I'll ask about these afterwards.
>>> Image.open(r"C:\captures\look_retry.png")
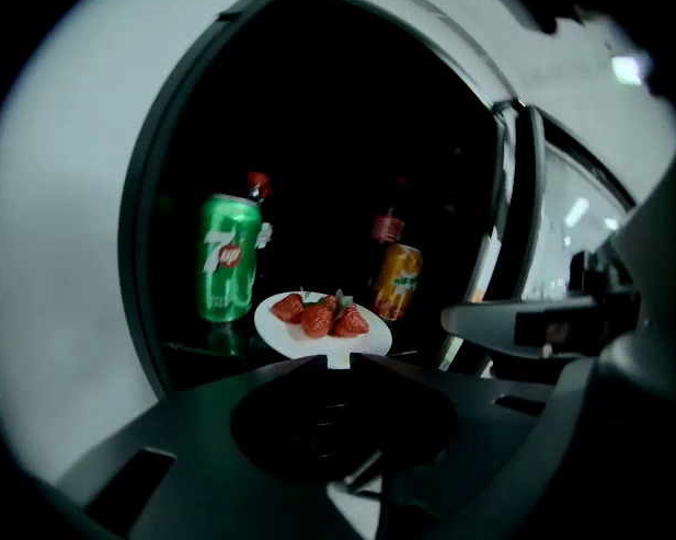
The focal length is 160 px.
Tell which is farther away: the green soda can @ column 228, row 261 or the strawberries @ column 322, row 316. strawberries
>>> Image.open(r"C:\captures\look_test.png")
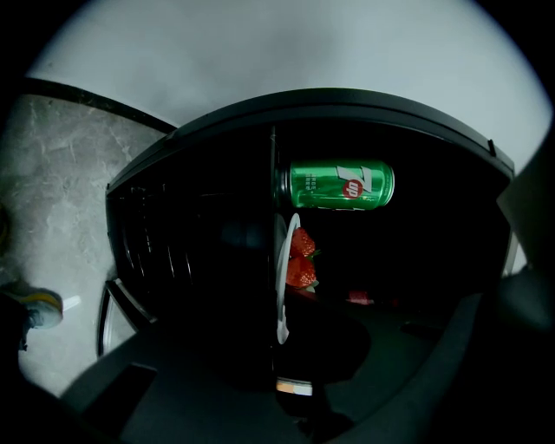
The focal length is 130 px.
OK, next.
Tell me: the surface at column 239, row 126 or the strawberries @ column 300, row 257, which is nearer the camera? surface at column 239, row 126
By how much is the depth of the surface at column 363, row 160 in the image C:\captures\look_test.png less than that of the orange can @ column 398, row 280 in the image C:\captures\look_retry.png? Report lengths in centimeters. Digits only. 11.0
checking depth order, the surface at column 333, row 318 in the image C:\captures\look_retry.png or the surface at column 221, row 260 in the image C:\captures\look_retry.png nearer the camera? surface at column 221, row 260 in the image C:\captures\look_retry.png
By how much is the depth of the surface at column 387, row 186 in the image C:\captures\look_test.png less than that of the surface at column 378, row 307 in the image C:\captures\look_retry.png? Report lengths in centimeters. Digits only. 13.3
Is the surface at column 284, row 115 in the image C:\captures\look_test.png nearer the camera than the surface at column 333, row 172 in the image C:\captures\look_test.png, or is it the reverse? surface at column 284, row 115 in the image C:\captures\look_test.png
